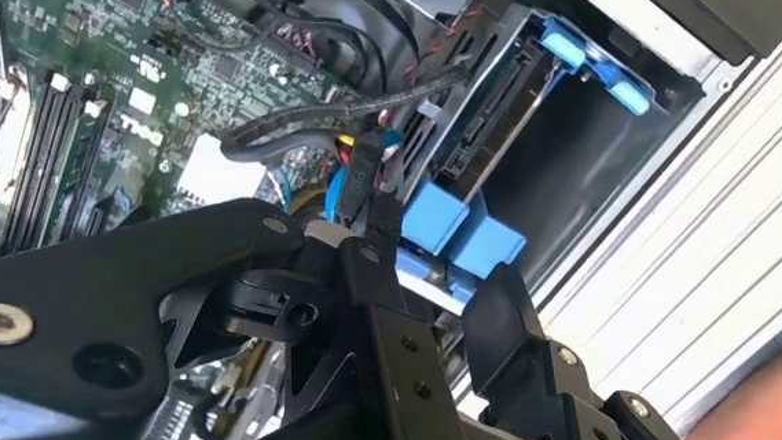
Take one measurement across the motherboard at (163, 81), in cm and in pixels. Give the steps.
True size: about 17.2 cm
Opposite edges: (31, 98), (313, 62)
Apparent size = sqrt((313 - 31)^2 + (98 - 62)^2) = 284 px
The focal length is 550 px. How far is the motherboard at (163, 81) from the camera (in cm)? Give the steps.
Depth = focal length * true size / apparent size = 550 * 17.2 / 284 = 33.3 cm
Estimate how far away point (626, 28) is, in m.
0.18
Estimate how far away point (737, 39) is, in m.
0.18
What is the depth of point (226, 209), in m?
0.10
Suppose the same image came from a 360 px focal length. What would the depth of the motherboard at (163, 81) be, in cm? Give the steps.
Depth = focal length * true size / apparent size = 360 * 17.2 / 284 = 21.8 cm
